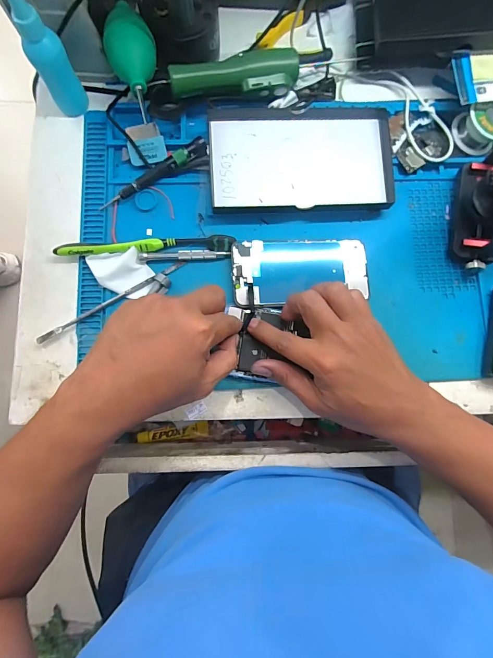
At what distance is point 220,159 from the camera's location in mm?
363

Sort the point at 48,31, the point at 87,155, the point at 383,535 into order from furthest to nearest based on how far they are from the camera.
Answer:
the point at 87,155 > the point at 48,31 > the point at 383,535

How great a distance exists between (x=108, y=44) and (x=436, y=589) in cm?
53.4

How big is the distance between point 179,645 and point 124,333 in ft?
0.635

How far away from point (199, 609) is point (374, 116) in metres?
0.486

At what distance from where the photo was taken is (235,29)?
403 millimetres

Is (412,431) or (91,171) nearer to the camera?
(412,431)

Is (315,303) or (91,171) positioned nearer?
(315,303)

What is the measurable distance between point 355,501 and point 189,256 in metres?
0.292

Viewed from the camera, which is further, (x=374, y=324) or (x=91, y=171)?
(x=91, y=171)

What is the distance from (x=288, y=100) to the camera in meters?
0.379

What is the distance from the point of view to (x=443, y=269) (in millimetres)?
369

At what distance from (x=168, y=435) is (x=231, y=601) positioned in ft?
0.758

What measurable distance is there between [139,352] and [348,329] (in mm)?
171

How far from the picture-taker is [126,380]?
0.236 meters

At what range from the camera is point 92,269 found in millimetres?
347

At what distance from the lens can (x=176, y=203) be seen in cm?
36.5

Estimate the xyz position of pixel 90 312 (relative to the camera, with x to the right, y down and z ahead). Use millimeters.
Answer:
(-160, -17, 342)

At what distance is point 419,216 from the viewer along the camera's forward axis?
1.241 feet

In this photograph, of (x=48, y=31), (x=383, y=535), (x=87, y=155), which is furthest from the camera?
(x=87, y=155)

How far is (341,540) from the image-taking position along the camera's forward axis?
10.27 inches

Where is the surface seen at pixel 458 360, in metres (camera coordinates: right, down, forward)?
(0.224, 0.033, 0.351)

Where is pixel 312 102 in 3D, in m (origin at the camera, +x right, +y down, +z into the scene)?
(0.076, -0.261, 0.384)
